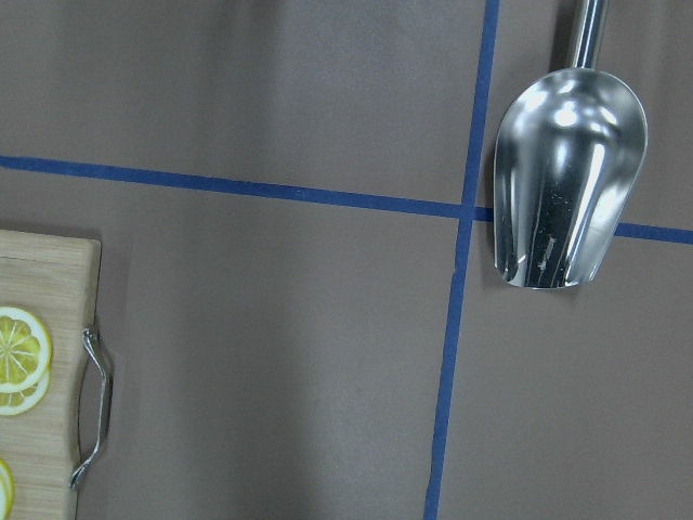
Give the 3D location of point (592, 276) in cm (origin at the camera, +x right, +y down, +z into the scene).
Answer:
(16.4, 1.2, 33.6)

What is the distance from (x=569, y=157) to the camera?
32.1 centimetres

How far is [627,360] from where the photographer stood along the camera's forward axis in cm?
35.9

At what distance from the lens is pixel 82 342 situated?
34.5 cm

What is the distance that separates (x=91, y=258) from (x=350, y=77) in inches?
8.64

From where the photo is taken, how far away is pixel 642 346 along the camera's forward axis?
0.358 metres

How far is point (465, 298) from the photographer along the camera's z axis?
0.359 m

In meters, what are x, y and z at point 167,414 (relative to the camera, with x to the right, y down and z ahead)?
(-0.130, 0.113, 0.361)

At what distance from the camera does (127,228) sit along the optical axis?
1.172 ft

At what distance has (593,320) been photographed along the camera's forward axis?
35.9 cm

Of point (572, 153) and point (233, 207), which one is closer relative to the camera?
point (572, 153)

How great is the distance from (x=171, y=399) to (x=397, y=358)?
0.166 m

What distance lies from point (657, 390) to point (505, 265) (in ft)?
0.481

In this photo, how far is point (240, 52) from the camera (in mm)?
353

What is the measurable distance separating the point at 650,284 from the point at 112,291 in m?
0.385

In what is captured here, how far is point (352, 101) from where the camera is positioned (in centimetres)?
35.4

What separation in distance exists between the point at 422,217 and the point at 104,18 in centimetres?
26.5

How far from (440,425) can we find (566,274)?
138 mm

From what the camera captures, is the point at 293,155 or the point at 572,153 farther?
the point at 293,155

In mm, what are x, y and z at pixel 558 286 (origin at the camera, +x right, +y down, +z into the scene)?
(143, 19, 340)

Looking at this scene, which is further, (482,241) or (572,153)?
(482,241)
